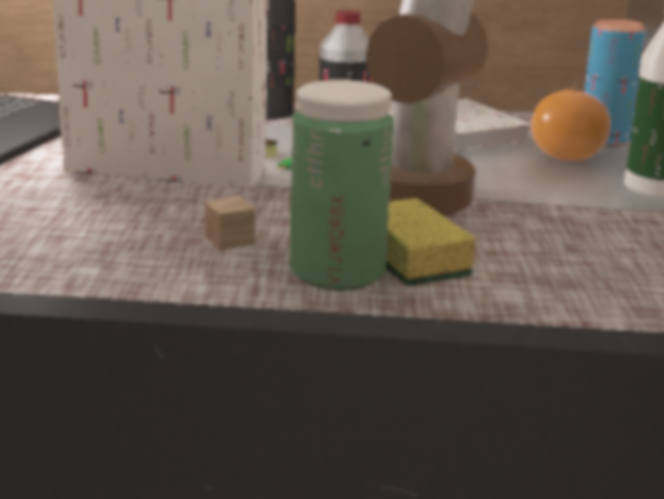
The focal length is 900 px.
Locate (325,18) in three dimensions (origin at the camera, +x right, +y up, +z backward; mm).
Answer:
(-10, 355, -1358)

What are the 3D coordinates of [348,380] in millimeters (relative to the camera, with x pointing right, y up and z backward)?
(7, -57, -402)

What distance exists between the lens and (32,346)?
0.402 metres

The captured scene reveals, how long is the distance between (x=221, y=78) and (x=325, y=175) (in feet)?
0.769

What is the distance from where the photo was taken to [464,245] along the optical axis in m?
0.682

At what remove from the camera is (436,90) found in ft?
2.480

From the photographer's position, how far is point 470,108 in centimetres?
107.6

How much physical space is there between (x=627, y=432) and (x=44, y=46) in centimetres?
121.2

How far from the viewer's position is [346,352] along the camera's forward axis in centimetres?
39.6

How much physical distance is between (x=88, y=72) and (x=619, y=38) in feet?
1.823

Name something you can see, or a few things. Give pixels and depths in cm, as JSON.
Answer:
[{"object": "jar", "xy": [340, 183], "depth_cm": 62.5}, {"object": "cube", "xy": [229, 223], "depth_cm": 71.5}]

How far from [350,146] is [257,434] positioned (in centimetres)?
25.6

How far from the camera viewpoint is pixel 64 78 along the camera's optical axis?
837mm

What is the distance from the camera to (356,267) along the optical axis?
0.653 metres

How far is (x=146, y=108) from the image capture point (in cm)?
83.5
